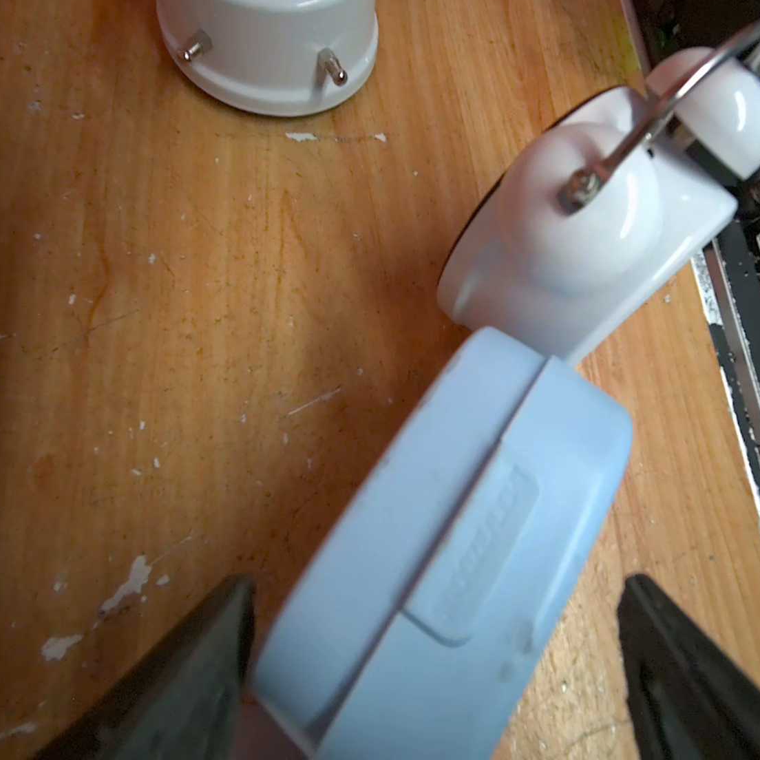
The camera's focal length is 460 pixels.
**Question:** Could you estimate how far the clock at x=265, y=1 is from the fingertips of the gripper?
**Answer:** 17.5 centimeters

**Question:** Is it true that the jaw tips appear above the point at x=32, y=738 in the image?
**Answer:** yes

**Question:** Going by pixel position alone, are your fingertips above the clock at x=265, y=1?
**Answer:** no

